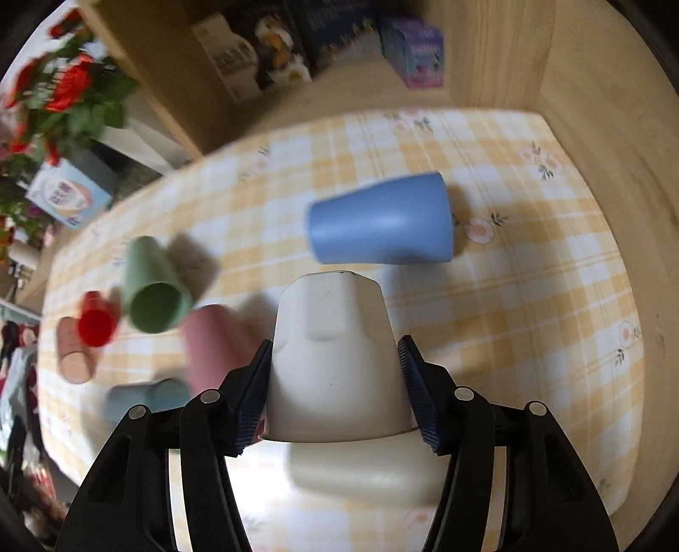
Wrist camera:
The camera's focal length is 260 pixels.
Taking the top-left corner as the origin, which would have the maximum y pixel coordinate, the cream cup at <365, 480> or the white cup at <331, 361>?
the cream cup
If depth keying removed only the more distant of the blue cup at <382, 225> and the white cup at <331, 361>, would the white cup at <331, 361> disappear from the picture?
no
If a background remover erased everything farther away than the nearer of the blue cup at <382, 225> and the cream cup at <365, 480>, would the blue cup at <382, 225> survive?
no
